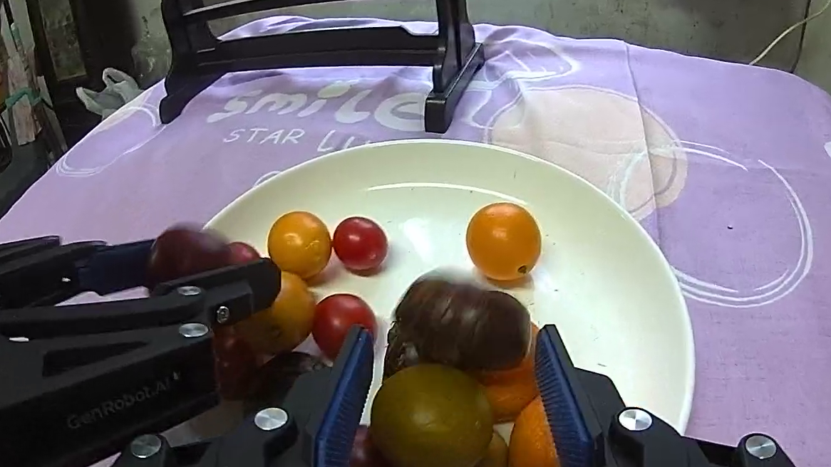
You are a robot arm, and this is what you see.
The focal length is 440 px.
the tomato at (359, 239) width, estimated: 2.9 cm
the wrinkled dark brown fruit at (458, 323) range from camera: 11.7 cm
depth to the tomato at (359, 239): 22.0 cm
